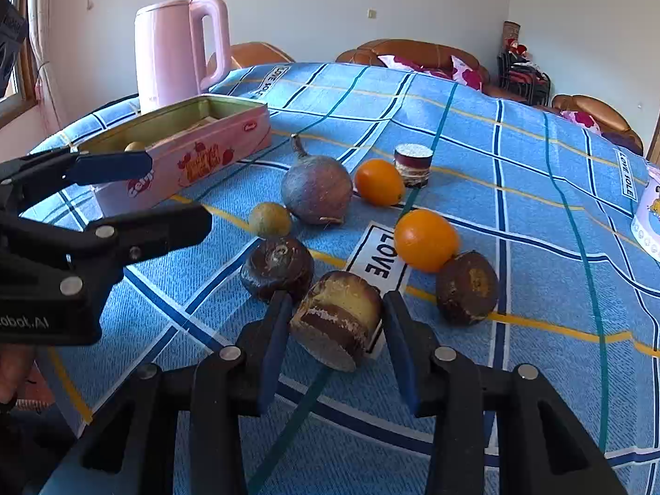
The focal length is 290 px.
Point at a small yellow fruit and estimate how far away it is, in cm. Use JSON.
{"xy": [270, 219], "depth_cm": 17.3}
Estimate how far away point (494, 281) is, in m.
0.131
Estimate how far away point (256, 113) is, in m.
0.270
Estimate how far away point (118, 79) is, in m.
1.513
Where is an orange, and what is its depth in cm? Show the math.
Position in the image: (425, 240)
Edge pixels: (403, 260), (444, 219)
Apparent span = √((444 - 403)² + (260 - 219)²) = 58 px
Actual span ≈ 3.3 cm
Depth = focal length · actual span / apparent span = 290 · 3.3 / 58 = 16.5 cm
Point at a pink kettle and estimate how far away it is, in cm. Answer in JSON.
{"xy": [169, 34], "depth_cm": 33.0}
